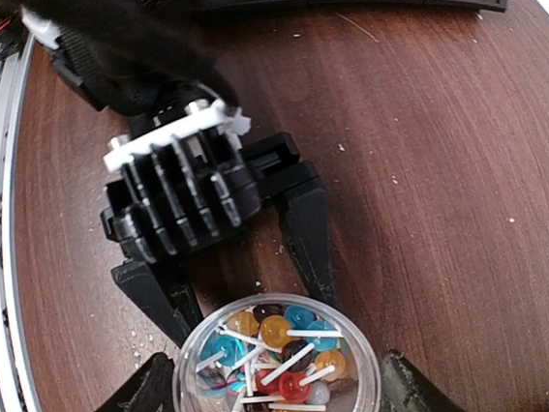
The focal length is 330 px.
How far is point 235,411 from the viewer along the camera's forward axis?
4.65 inches

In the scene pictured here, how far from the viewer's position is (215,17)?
0.928 feet

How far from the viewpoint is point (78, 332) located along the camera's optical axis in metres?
0.202

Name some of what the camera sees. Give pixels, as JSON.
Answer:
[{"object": "clear plastic jar", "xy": [276, 367]}]

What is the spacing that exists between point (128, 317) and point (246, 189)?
15.0 cm

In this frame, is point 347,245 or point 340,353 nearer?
point 340,353

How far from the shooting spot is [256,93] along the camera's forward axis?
256 millimetres

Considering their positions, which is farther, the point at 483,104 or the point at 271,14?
the point at 271,14

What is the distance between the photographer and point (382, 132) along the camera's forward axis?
0.246m

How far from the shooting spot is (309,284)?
0.494 feet

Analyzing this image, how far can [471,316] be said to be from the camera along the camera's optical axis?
205 millimetres

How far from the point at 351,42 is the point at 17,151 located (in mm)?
336

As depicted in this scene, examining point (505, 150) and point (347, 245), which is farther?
point (505, 150)

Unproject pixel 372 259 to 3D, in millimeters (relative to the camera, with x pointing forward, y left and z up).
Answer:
(219, -67, -37)

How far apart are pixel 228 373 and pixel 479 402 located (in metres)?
0.201

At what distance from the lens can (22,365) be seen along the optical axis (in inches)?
7.55

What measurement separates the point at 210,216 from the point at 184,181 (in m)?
0.017

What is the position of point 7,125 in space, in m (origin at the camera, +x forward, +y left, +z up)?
(0.258, 0.281, 0.082)
